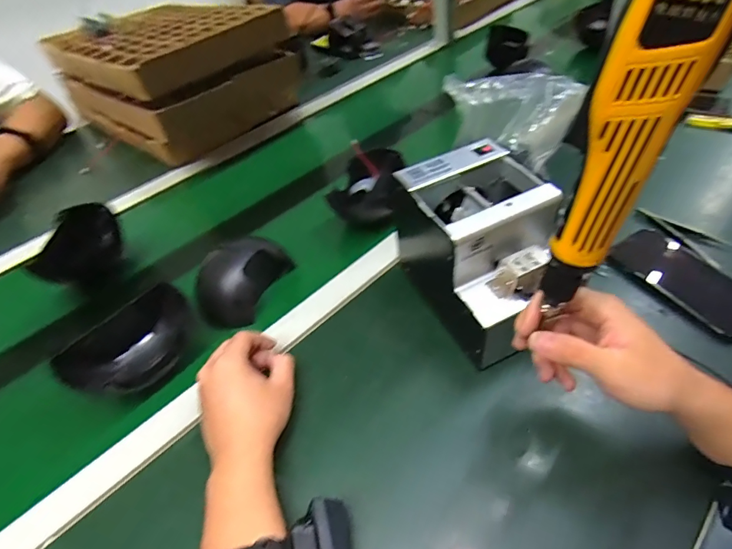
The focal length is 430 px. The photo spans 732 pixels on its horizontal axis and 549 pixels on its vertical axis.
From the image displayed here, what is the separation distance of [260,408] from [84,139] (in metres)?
0.984

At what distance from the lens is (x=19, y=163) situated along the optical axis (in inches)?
35.73

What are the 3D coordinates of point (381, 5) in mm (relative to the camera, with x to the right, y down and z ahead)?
(47, -730, 1178)

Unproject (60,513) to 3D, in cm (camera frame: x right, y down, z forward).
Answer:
(-26.3, 20.7, 39.9)

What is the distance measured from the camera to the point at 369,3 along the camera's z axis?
1.177 m

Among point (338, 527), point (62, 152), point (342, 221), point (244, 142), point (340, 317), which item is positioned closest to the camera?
point (338, 527)

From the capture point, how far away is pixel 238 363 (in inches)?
16.25

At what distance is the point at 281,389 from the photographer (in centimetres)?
42.2

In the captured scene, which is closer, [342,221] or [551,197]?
[551,197]

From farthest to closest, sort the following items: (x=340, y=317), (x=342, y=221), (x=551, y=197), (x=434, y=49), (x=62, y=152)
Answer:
(x=434, y=49), (x=62, y=152), (x=342, y=221), (x=340, y=317), (x=551, y=197)

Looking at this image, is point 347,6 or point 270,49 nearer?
point 270,49

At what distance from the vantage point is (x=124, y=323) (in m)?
0.502

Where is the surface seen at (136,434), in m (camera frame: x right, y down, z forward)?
(-0.214, 0.151, 0.429)

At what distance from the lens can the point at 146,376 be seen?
0.461 metres

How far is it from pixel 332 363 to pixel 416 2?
119.8cm

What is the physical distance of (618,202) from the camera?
0.754 ft

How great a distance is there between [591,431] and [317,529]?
276mm

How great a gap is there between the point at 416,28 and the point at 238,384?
1.165m

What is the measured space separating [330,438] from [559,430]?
22.6 cm

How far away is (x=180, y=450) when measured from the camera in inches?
16.61

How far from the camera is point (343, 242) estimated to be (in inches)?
25.24

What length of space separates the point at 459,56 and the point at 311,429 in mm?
1048

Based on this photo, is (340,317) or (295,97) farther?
(295,97)
